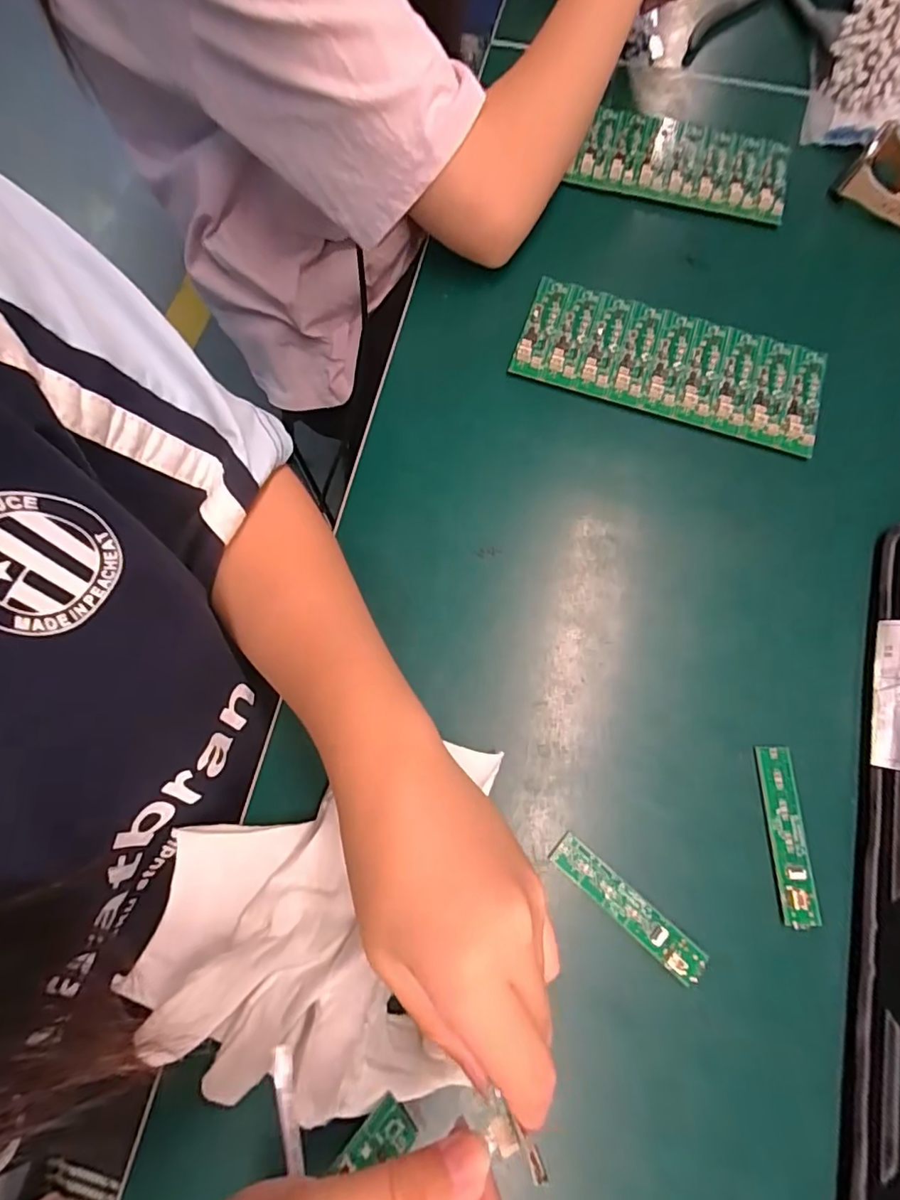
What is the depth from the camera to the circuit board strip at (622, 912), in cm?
25.6
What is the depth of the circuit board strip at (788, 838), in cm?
26.6
